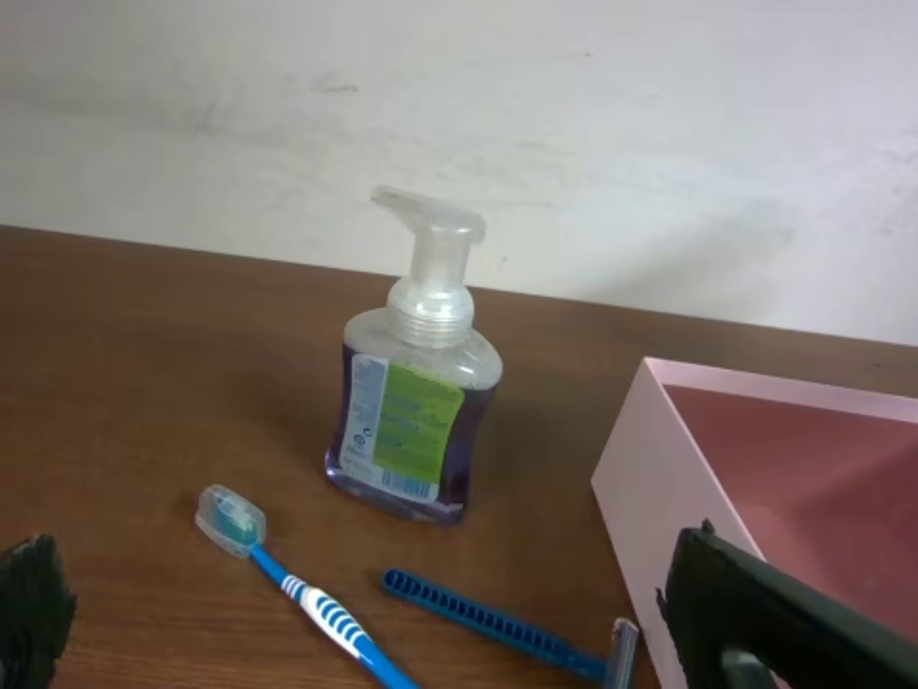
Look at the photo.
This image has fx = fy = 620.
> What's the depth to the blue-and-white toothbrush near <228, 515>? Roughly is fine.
I'd say 301 millimetres.
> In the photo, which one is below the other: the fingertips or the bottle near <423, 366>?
The fingertips appear below the bottle near <423, 366> in the photo.
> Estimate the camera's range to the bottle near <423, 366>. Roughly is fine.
Looks like 291 millimetres.
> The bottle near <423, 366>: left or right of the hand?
Easy: right.
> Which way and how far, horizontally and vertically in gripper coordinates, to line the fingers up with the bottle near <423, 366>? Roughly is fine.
In the end effector's frame, pointing the fingers straight at the bottle near <423, 366> calls for a shift of 24 millimetres to the right and 64 millimetres down.
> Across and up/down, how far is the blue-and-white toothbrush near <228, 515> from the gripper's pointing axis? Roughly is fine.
Move the gripper 70 millimetres to the left and 134 millimetres down.
